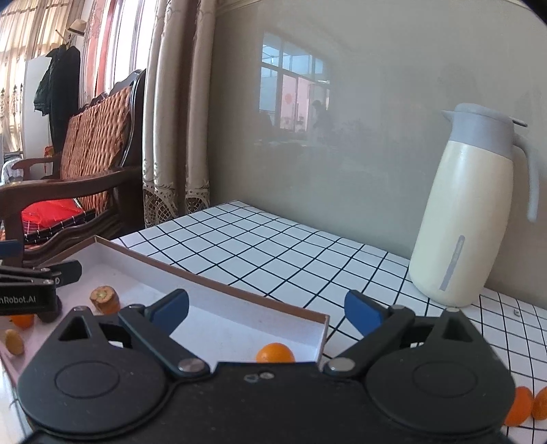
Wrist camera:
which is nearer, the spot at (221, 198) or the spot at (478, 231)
the spot at (478, 231)

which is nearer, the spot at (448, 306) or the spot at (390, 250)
the spot at (448, 306)

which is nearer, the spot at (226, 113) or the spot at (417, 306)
the spot at (417, 306)

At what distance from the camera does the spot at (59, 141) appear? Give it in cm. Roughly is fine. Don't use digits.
one hundred forty-eight centimetres

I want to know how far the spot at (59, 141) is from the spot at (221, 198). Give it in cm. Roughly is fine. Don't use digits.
one hundred eighty-nine centimetres

